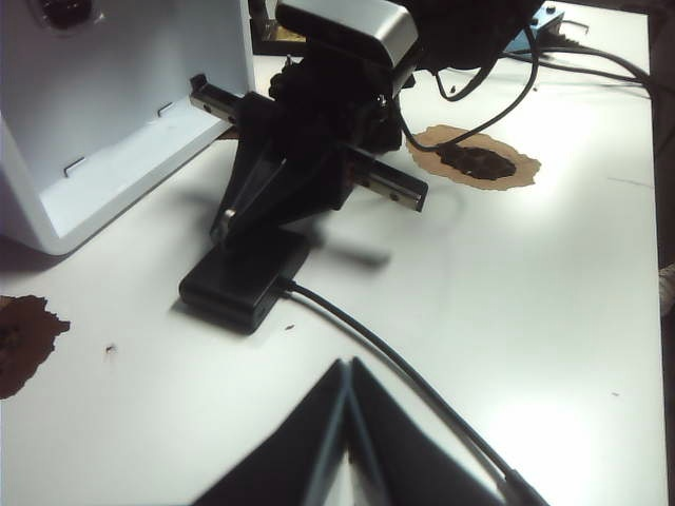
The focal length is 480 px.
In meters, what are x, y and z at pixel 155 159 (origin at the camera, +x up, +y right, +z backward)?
(0.075, -0.150, -0.378)

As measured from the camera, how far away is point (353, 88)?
11.17 inches

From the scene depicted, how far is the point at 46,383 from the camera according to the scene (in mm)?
264

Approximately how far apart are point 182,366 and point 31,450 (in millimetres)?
80

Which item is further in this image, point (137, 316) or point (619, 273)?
point (619, 273)

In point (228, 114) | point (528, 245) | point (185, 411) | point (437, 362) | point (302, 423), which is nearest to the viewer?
point (302, 423)

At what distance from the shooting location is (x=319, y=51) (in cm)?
28.5

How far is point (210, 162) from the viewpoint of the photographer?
15.88 inches

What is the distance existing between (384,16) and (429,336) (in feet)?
0.592

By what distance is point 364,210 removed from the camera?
1.207 feet

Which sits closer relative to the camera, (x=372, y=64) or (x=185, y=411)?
(x=185, y=411)

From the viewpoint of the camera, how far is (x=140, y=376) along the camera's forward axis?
26.6 centimetres

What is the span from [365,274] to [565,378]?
0.135m

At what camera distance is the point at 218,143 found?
0.422m

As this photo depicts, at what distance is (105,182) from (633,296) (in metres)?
0.379

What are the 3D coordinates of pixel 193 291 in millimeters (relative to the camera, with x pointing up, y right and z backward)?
(-22, -91, -283)

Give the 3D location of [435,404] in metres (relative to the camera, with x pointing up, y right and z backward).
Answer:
(-0.081, 0.048, -0.259)

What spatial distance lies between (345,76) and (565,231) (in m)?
0.203

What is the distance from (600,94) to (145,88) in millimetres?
455

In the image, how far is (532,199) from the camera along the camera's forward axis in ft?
1.271

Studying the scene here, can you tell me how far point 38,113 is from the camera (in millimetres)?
323

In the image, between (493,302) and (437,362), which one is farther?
(493,302)

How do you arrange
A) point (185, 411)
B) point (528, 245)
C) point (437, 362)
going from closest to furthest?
1. point (185, 411)
2. point (437, 362)
3. point (528, 245)
